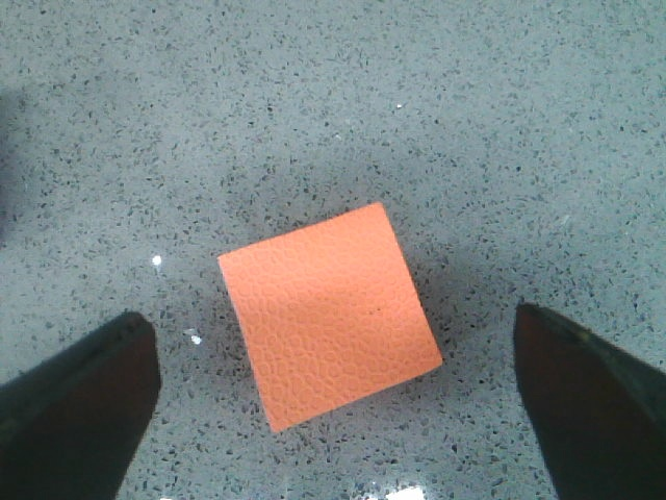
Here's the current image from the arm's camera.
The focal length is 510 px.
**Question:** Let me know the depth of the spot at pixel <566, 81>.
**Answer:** 26 cm

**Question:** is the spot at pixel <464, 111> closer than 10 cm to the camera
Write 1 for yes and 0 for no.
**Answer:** 0

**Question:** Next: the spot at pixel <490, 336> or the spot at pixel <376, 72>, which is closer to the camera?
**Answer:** the spot at pixel <490, 336>

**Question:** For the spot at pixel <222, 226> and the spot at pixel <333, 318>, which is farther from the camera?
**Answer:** the spot at pixel <222, 226>

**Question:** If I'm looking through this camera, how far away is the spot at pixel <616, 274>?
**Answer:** 24 cm

